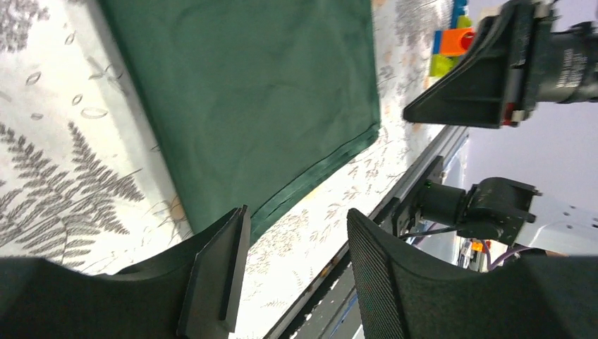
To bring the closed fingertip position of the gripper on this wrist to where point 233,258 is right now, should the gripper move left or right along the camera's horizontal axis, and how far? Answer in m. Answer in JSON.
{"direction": "left", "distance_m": 0.022}

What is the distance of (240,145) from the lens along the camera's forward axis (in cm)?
20.5

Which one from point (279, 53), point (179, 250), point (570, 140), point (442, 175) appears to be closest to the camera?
point (179, 250)

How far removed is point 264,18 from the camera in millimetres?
199

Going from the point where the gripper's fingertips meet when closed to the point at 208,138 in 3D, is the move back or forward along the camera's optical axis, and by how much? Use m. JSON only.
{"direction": "forward", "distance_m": 0.035}

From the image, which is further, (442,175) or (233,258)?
(442,175)

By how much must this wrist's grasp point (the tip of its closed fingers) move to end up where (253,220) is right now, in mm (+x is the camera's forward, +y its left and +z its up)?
(74, 32, -17)

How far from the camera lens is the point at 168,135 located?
0.541ft

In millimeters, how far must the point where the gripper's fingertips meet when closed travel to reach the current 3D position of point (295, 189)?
106

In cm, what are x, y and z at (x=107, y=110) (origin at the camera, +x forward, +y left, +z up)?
(14.1, 9.0, 2.9)

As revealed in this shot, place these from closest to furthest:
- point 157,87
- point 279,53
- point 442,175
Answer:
point 157,87 → point 279,53 → point 442,175

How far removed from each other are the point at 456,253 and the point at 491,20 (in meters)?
0.792

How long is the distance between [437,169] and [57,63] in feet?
1.772

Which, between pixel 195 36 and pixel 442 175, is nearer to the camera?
pixel 195 36

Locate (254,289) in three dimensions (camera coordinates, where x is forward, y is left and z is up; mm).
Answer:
(244, 37, -94)

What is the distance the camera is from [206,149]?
18.5cm

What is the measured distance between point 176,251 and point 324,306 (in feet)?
0.937

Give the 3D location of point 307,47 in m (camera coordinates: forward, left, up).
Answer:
(0.237, -0.005, 0.098)

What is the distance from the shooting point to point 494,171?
0.726m

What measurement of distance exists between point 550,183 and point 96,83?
0.836m

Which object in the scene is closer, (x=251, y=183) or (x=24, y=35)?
(x=24, y=35)

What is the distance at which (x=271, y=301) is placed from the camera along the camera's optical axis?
0.263m

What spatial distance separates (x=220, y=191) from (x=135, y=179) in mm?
53

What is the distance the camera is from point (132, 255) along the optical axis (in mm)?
163

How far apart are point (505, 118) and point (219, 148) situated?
24.3 centimetres

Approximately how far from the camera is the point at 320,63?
0.253 meters

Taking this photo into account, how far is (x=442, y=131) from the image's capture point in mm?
577
